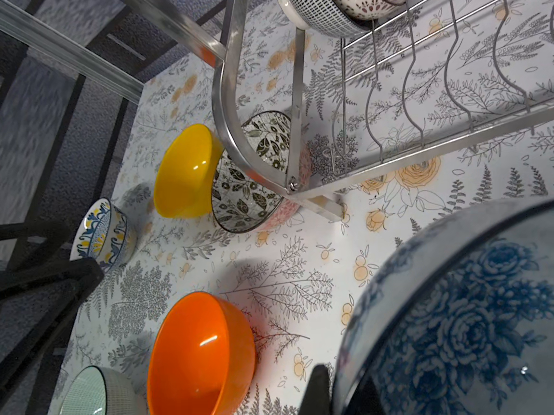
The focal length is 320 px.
The blue floral bowl seen at (535,335) and pixel (443,130) sit about 0.181 meters from each other.
Compared with pixel (108,398), pixel (74,56) is farther from the lens by 0.350 meters.
In camera coordinates, the blue floral bowl seen at (535,335) has a depth of 0.108 meters.
The camera is separated from pixel (271,64) by 0.454 meters.
The depth at pixel (443,130) is 0.248 meters.
Pixel (248,158) is at a depth of 0.233 meters.
